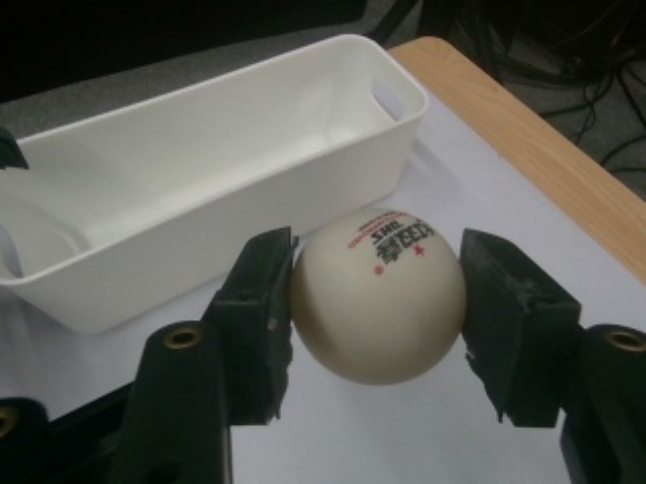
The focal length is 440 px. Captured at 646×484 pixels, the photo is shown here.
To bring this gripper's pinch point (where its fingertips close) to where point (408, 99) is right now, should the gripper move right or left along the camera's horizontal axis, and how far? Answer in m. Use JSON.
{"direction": "right", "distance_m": 0.050}

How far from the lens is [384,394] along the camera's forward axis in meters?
0.283

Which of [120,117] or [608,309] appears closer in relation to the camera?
[120,117]

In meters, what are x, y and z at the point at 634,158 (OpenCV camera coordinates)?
(0.927, -0.249, 1.274)

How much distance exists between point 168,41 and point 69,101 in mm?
364

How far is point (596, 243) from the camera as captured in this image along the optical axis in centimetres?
35.2

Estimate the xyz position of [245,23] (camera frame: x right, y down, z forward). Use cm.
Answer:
(-22.0, -62.2, 124.4)

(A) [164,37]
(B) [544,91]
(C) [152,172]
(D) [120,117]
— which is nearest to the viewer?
(D) [120,117]

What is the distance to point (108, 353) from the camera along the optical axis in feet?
0.956

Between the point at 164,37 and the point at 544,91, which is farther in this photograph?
the point at 544,91

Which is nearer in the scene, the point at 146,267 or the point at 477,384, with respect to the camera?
the point at 146,267

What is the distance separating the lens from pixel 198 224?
0.255m

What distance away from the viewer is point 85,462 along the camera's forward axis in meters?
0.063

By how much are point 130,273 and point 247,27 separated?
119.0cm

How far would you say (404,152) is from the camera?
0.318 meters

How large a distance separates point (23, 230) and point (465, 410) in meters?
0.305

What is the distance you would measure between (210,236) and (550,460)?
0.249 m

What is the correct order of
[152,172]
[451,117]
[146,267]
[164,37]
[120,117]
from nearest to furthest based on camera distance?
1. [146,267]
2. [120,117]
3. [152,172]
4. [451,117]
5. [164,37]

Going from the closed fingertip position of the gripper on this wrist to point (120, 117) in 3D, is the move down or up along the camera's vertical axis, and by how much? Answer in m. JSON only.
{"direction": "up", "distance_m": 0.085}

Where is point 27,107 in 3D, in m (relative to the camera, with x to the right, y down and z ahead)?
(-0.859, -0.390, 1.283)

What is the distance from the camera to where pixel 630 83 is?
145.7 centimetres

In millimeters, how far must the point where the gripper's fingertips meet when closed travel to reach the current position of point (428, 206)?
267

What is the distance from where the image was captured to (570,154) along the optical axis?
1.412 feet

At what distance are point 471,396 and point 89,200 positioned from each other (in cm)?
29.5

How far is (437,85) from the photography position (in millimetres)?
481

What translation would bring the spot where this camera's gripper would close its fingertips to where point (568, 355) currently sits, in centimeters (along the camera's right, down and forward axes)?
(2.9, 1.2, -4.1)

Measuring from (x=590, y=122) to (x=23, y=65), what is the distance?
5.235 ft
